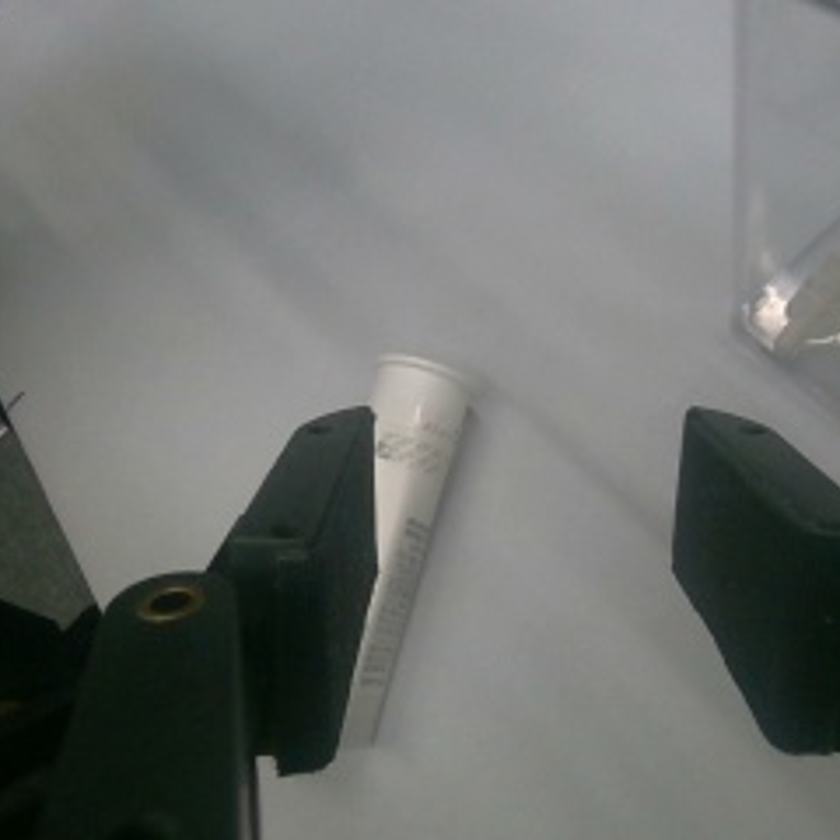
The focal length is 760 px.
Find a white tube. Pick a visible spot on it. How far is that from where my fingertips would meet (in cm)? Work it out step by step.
Where the fingertips would meet: pixel (508, 464), depth ≈ 11.2 cm
White tube: pixel (425, 393), depth ≈ 17.8 cm
Forward = object depth − fingertip depth = 17.8 − 11.2 = 6.6 cm
Right of the fingertips ≈ -1.4 cm
Down from the fingertips ≈ -1.3 cm
Distance = √(forward² + right² + down²) = √(6.6² + (-1.4)² + (-1.3)²) = 6.9 cm
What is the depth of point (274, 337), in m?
0.227
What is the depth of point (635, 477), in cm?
17.8
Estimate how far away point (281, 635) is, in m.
0.074
